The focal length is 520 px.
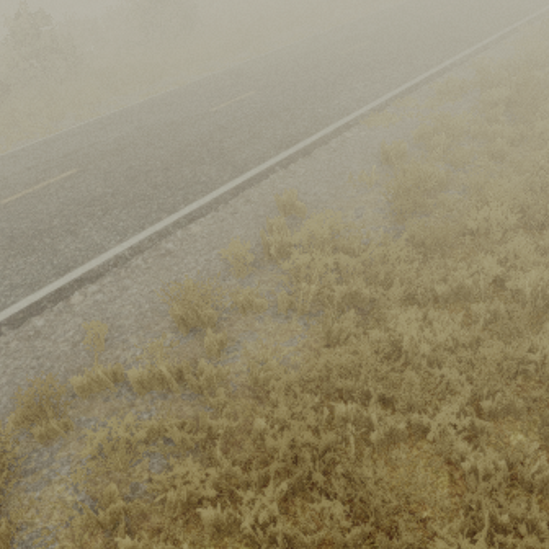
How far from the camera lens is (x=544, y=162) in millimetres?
8941

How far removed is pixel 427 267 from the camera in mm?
7109

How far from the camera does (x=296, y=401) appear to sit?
5136mm

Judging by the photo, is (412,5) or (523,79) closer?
(523,79)

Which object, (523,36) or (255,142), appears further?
(523,36)

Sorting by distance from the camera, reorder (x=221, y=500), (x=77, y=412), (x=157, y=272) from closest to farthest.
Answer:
(x=221, y=500) < (x=77, y=412) < (x=157, y=272)

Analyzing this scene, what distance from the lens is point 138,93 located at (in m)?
17.8

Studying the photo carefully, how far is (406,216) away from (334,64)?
9771 mm

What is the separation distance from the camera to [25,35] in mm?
19598

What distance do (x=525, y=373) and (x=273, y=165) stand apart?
637 cm

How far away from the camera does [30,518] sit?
4.36m

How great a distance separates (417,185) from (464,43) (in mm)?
10718

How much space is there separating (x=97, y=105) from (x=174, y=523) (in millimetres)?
15724

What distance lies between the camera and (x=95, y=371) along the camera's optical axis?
18.2 feet

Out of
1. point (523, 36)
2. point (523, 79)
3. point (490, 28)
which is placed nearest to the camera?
point (523, 79)

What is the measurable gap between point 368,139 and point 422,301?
576cm

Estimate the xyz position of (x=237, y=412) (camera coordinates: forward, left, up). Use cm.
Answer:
(530, 39, -144)

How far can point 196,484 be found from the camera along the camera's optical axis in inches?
166

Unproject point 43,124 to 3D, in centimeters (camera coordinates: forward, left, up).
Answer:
(1599, 709, 451)

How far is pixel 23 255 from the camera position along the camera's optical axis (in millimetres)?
8196

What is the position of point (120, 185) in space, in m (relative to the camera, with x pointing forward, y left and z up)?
(10.16, 3.02, 1.69)

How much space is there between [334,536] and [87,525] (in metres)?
2.11

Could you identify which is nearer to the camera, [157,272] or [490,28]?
[157,272]
